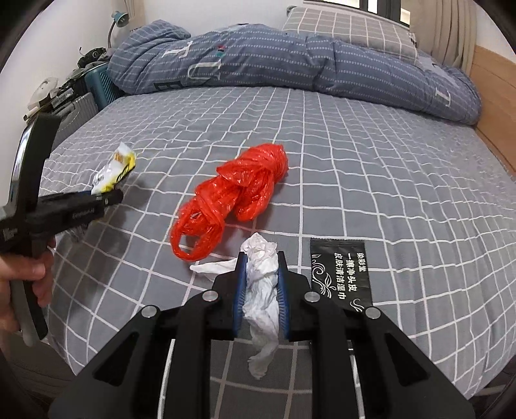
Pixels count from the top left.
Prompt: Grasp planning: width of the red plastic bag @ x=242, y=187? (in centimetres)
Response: 5.2 cm

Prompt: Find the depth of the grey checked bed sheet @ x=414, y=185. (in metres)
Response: 0.252 m

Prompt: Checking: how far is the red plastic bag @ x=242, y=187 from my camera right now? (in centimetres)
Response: 18.2 cm

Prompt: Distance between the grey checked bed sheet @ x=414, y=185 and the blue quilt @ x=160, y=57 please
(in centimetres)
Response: 98.0 cm

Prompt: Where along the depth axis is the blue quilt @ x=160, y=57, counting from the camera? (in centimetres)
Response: 58.0 cm

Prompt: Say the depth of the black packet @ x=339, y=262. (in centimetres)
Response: 17.6 cm

